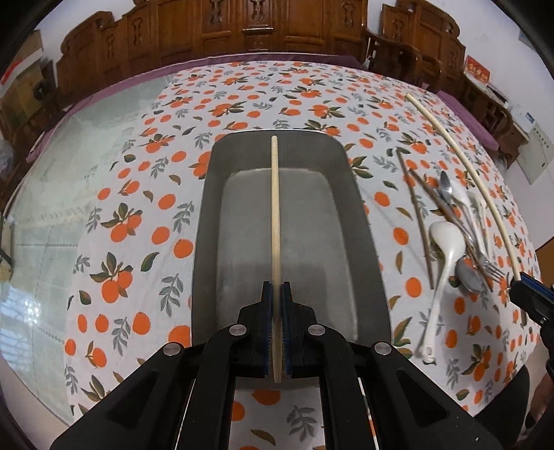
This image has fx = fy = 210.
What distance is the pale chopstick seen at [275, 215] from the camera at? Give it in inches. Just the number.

5.6

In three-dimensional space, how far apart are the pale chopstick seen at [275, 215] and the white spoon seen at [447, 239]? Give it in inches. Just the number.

7.8

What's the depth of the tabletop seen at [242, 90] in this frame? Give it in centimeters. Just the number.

34.0

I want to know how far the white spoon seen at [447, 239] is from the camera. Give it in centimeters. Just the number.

18.4

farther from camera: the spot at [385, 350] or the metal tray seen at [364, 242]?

metal tray seen at [364, 242]

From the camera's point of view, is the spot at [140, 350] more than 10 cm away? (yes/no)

Yes.

